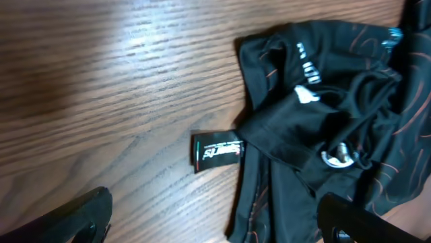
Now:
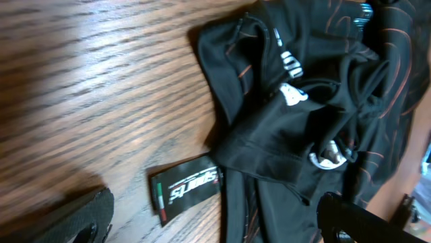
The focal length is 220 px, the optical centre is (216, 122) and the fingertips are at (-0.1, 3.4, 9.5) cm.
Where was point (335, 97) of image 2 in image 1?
[343, 103]
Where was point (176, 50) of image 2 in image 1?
[224, 52]
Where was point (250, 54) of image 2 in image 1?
[277, 61]
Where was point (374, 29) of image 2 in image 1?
[402, 51]
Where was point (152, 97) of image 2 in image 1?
[203, 82]
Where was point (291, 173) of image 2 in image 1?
[300, 160]
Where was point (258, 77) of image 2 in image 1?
[282, 79]
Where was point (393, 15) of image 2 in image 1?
[420, 42]
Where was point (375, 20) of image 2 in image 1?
[404, 44]
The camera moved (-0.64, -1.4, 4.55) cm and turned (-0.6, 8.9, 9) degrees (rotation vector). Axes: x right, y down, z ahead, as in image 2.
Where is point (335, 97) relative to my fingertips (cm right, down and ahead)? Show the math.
Match in image 1: (343, 103)
Lens distortion: small
Corrected for the turn = (343, 103) rotated by (0.6, -8.9, -9) degrees = (297, 86)
Disparity in x = 297 − 335 = -38 px
Pixels from centre = 297 − 216 = 81 px
Depth = (focal length × move right − pixels from centre × move ahead) ÷ disparity = (220 × (-0.64) − 81 × 4.55) ÷ (-38) = (-140.8 − 368.55) ÷ (-38) = -509.35 ÷ (-38) = 13.4 cm
Right of the camera ≈ 7.4 cm
Down from the camera ≈ -1.5 cm
Offset = (right, down, depth) − fingertips = (7.4, -1.5, 13.4) − (-0.1, 3.4, 9.5) = (7.5, -4.9, 3.9) cm
If I closed now, would that point be between the fingertips? no
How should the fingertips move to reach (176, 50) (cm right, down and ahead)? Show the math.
Match in image 1: (224, 52)
Lens distortion: small
Corrected for the turn = (224, 52) rotated by (0.6, -8.9, -9) degrees = (178, 51)
Disparity in x = 178 − 176 = 2 px, too small to triangulate
Depth by eye ≈ 10.2 cm
Right of the camera = (x − centre x) × depth ÷ focal length = (176 − 216) × 10.2 ÷ 220 = -1.9 cm
Down from the camera = (y − centre y) × depth ÷ focal length = (50 − 122) × 10.2 ÷ 220 = -3.3 cm
Offset = (right, down, depth) − fingertips = (-1.9, -3.3, 10.2) − (-0.1, 3.4, 9.5) = (-1.8, -6.7, 0.7) cm
If I closed now, would that point be between the fingertips? no
